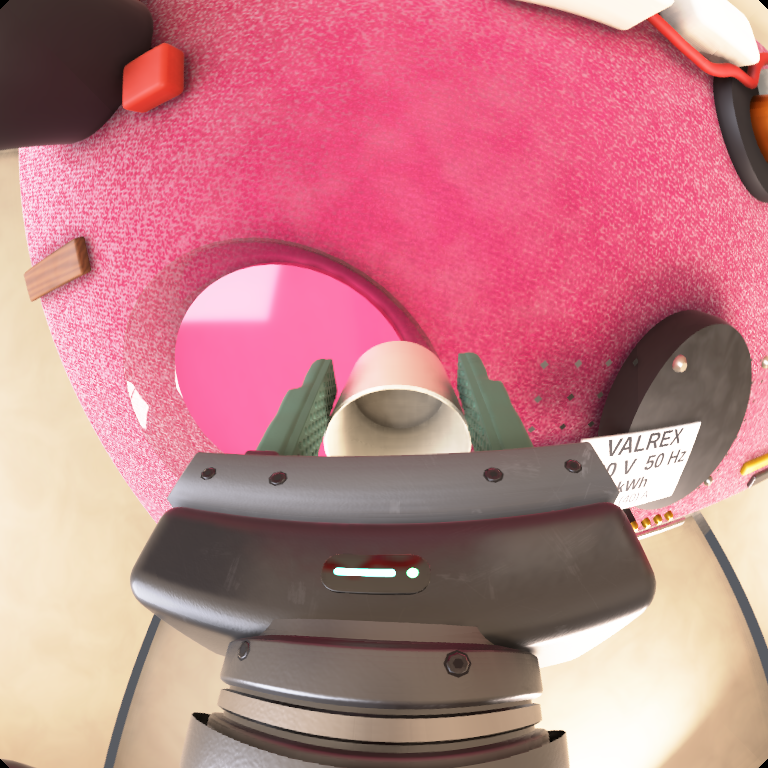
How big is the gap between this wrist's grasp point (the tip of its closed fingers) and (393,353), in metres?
0.010

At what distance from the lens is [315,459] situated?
0.078 m

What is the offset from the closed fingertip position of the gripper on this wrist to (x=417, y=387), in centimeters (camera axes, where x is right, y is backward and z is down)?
(0.8, 3.2, 0.7)

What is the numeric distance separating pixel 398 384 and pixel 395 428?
0.081m

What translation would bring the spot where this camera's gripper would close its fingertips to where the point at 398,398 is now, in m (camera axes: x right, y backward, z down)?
(0.003, -0.032, 0.014)

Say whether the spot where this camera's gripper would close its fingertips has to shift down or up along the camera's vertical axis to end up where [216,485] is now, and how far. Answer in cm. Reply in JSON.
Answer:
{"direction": "down", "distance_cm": 3.1}

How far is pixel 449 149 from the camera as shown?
22.2 centimetres

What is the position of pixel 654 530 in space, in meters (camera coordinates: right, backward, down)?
(0.601, -0.487, 0.325)

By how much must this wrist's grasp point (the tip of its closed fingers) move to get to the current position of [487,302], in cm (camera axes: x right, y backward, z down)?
(9.3, -12.7, -7.2)

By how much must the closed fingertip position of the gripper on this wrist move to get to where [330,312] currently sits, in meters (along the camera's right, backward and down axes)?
(-0.051, -0.104, -0.055)

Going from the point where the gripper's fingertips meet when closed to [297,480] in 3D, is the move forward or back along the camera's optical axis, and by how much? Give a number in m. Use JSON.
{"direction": "back", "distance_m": 0.092}

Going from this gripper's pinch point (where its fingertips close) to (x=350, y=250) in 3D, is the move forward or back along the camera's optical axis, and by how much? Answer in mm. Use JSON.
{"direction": "forward", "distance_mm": 109}

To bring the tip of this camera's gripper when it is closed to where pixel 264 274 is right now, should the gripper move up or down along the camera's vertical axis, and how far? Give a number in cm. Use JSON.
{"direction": "up", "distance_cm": 8.8}

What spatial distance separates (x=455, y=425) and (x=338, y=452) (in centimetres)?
6.3

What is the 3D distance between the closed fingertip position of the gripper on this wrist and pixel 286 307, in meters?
0.150

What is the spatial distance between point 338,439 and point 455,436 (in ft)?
0.202

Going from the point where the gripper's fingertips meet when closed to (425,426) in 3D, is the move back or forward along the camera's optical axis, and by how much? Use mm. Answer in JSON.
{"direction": "forward", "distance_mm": 37}

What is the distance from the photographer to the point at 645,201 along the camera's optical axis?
21.7 cm

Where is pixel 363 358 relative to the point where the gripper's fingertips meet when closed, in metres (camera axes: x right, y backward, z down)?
(-0.017, -0.015, -0.008)

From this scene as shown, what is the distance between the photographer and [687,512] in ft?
1.580
